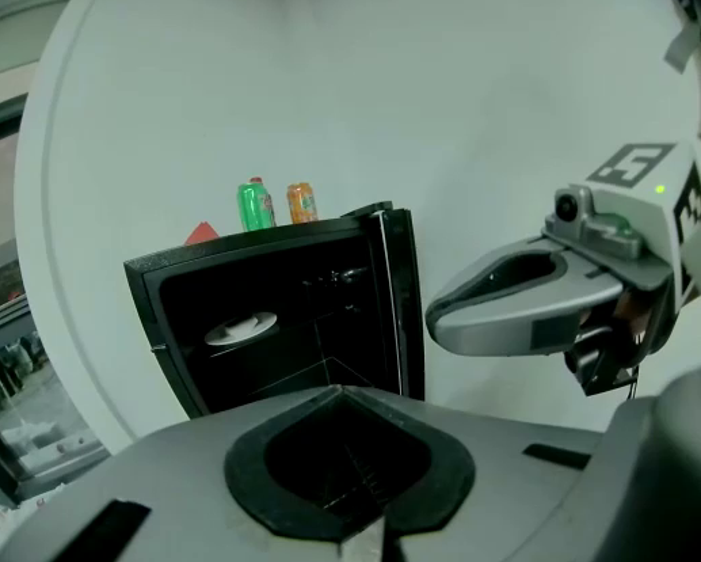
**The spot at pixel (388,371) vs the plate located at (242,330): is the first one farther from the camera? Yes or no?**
Yes

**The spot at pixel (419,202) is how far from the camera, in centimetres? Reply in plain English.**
The depth of the spot at pixel (419,202) is 62.9 centimetres.

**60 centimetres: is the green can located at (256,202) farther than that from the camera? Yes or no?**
No

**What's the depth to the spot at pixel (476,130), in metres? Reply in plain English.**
The spot at pixel (476,130) is at a depth of 0.464 metres.

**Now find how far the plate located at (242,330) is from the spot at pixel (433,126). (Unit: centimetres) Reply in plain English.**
The vector from the spot at pixel (433,126) to the plate located at (242,330) has a length of 75.1 centimetres.

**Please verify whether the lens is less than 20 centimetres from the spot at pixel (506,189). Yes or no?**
No

